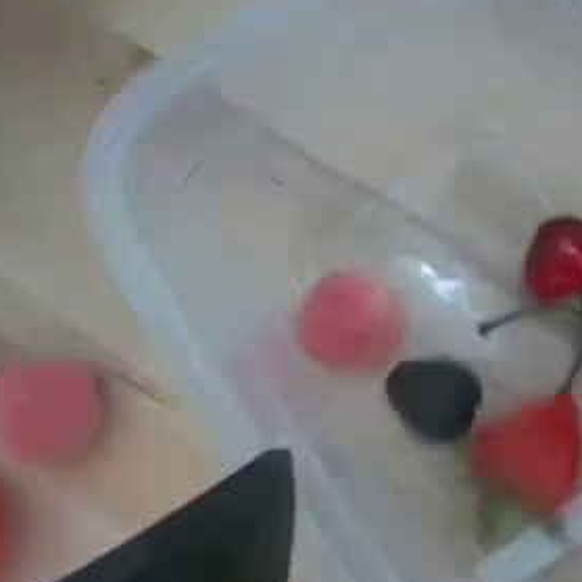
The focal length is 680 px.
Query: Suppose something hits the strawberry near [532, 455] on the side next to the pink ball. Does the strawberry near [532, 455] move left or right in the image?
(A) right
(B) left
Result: (A) right
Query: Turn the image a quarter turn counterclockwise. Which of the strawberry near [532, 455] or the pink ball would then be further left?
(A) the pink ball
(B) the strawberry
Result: (A) the pink ball
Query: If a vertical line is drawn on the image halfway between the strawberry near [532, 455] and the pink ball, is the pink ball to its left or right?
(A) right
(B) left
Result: (B) left
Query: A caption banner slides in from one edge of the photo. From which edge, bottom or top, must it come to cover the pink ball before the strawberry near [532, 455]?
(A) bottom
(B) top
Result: (B) top
